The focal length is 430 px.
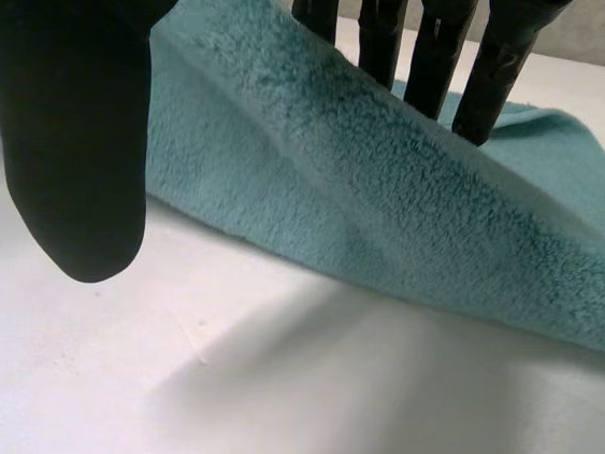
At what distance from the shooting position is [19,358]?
158mm

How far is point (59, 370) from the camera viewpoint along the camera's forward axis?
0.156m

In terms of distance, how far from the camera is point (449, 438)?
0.477 feet

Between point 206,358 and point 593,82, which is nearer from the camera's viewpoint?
point 206,358

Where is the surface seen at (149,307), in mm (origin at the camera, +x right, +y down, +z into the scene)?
(-64, 34, 179)

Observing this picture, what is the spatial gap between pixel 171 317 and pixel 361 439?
0.288ft

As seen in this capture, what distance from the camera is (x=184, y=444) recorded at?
5.45 inches

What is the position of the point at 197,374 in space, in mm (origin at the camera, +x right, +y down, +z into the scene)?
(-39, 55, 157)

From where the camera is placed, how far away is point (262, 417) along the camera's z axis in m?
0.147

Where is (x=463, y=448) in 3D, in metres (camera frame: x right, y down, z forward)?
(0.054, 0.074, 0.143)

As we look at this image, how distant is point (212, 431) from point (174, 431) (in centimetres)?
1.2

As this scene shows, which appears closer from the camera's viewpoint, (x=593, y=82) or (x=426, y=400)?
(x=426, y=400)

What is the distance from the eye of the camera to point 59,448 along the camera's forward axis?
136 mm

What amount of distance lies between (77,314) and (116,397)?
0.044 m

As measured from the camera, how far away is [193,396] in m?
0.151

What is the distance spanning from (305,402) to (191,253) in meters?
0.089

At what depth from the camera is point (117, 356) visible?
0.160 meters

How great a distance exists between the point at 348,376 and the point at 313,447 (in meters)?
0.029

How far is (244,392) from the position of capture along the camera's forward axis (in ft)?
0.503

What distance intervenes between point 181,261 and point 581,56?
0.600 metres
